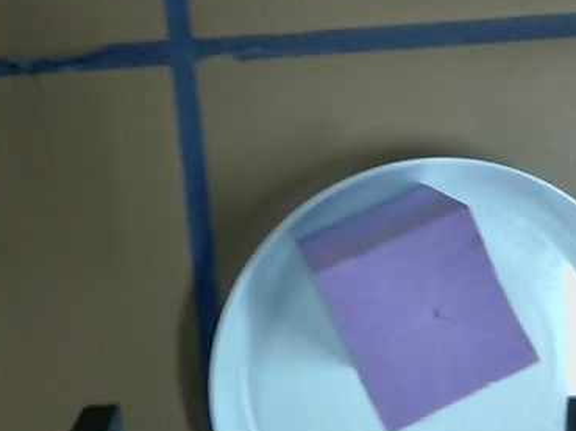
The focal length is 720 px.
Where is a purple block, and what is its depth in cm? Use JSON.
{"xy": [417, 303], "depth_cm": 26.4}
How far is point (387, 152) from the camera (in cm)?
30.0
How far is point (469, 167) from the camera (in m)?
0.292
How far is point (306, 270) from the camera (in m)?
0.298
